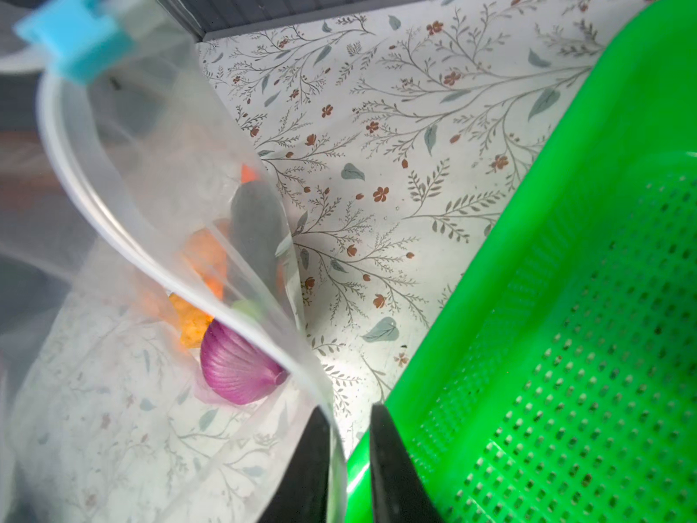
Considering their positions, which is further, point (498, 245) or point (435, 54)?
point (435, 54)

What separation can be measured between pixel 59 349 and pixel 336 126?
533 mm

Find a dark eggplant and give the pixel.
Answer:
(257, 227)

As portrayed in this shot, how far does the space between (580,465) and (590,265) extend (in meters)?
0.12

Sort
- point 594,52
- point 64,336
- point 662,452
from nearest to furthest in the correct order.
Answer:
point 662,452 < point 594,52 < point 64,336

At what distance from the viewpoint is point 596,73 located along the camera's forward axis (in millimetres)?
144

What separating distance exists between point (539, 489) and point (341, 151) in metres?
0.32

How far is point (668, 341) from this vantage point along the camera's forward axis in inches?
6.88

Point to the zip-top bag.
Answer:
(137, 181)

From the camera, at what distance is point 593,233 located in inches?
7.97

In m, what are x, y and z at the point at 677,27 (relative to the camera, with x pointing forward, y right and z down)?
(0.138, 0.159, -0.106)

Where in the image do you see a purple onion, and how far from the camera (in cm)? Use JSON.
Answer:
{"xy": [238, 366], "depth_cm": 22.1}

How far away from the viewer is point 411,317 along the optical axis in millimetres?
246

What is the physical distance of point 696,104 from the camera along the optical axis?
16.8 centimetres

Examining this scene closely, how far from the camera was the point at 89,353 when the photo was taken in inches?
16.81

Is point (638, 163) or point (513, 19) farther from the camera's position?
point (513, 19)

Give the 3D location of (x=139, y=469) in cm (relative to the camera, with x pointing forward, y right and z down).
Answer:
(32.8, -22.8, 21.3)

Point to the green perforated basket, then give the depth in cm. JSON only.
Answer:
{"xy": [582, 317], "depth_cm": 19.5}

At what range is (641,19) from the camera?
141 mm

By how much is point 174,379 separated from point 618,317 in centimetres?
41.6

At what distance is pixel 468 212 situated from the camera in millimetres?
250
